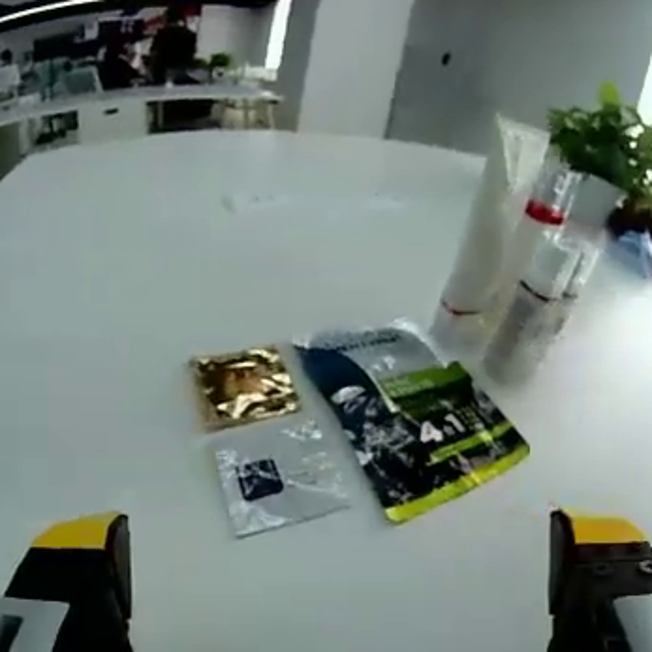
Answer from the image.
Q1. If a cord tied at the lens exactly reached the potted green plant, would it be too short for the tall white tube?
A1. no

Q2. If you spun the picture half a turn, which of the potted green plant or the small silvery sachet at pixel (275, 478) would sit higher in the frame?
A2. the small silvery sachet

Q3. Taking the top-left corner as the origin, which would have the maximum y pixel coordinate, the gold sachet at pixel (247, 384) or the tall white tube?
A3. the gold sachet

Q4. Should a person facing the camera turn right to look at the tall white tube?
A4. no

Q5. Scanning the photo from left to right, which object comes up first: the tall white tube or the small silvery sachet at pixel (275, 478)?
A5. the small silvery sachet

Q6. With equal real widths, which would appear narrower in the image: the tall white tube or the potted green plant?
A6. the potted green plant

